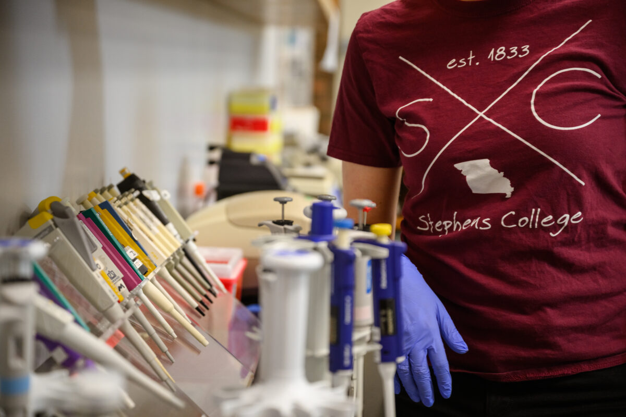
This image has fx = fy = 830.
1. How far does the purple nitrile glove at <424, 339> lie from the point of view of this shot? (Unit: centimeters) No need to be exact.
Around 100 cm
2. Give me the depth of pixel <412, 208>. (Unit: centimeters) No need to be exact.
Around 119 cm
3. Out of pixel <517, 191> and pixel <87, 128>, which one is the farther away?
Pixel <87, 128>
